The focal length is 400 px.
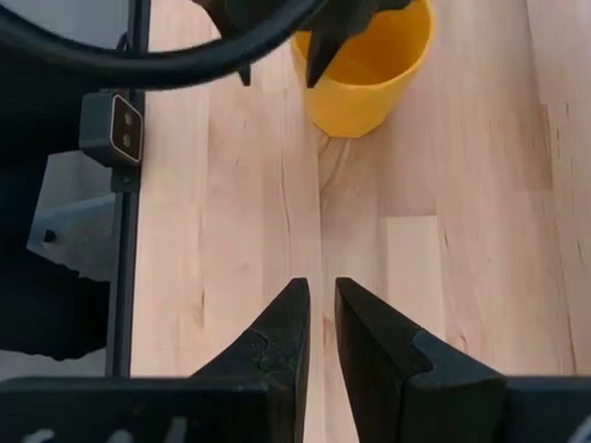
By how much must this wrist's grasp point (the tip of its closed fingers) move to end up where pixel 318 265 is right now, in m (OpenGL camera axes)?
(0.009, -0.015, -0.206)

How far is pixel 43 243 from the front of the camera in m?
1.083

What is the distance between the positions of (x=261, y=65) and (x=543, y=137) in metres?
0.244

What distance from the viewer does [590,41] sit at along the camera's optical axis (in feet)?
1.134

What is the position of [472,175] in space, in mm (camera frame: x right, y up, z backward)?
(143, 37, -326)

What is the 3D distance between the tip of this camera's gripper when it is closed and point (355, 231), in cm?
21.4

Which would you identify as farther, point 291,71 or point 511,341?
point 291,71

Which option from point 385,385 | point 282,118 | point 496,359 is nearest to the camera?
point 385,385

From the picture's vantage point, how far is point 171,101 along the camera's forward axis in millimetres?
348

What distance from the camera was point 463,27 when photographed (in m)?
0.353

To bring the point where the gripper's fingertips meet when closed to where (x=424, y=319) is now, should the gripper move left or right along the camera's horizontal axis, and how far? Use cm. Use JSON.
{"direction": "right", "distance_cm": 8.9}

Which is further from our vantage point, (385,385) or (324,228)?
(324,228)

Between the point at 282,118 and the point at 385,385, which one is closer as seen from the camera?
the point at 385,385

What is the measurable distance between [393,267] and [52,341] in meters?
0.500

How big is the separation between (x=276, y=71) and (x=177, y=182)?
0.129 meters

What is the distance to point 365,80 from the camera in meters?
0.331

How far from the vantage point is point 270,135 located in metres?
0.338

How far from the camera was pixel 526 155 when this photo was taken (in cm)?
32.7

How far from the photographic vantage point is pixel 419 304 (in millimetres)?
307

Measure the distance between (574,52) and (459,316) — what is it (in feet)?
0.815

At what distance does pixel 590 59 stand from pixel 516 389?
1.351ft

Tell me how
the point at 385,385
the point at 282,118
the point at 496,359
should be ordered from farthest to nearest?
the point at 282,118 > the point at 496,359 > the point at 385,385

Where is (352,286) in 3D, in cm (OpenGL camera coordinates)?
(1.4, -1.6, -9.9)

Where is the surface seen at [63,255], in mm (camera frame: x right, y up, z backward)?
(-640, -93, -1079)

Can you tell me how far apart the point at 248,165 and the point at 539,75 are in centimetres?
25.9

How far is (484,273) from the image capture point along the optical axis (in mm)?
310

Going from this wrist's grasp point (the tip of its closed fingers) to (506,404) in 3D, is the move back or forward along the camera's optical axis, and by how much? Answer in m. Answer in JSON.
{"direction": "back", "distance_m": 0.071}
